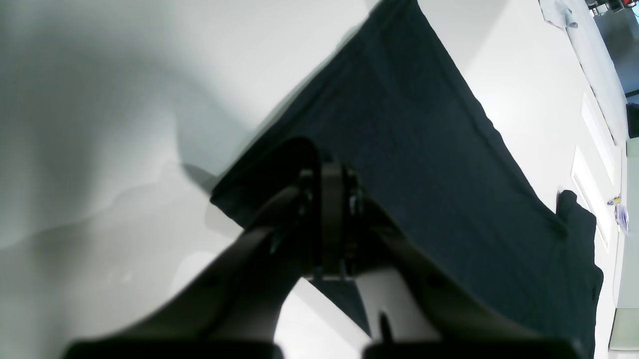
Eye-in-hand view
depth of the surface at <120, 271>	0.16 meters
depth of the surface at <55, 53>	0.16 meters
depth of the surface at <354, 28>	0.29 meters
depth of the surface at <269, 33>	0.24 meters
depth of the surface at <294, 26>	0.25 meters
